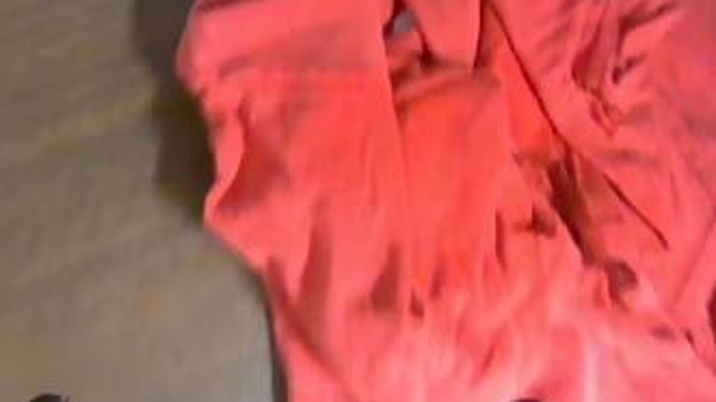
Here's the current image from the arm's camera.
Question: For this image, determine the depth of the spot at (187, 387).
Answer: 10 inches, roughly.

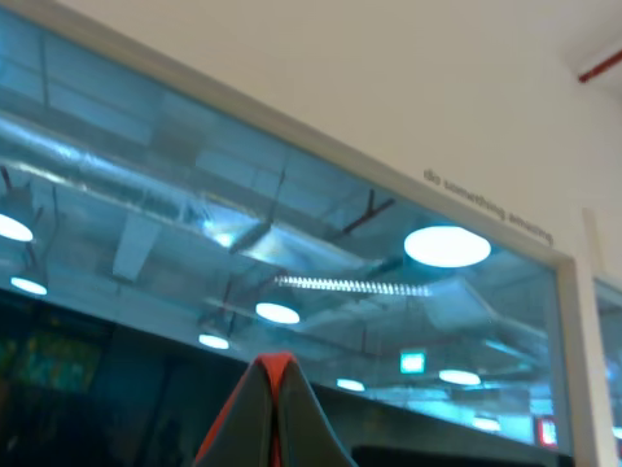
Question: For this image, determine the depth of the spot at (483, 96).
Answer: 49 inches, roughly.

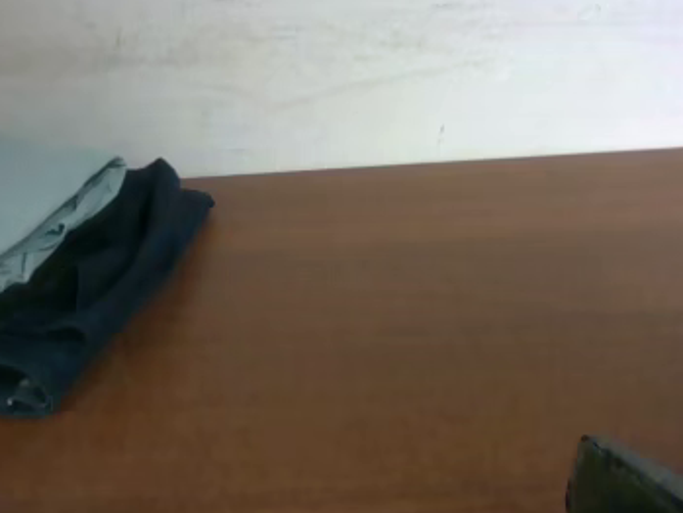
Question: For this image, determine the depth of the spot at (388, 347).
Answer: 15 inches, roughly.

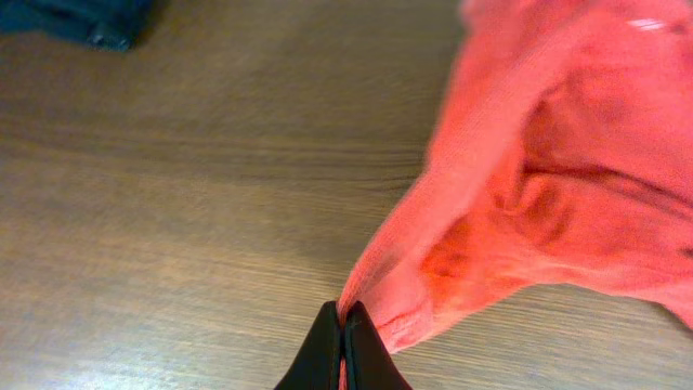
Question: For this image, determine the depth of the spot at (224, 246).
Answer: 9 inches, roughly.

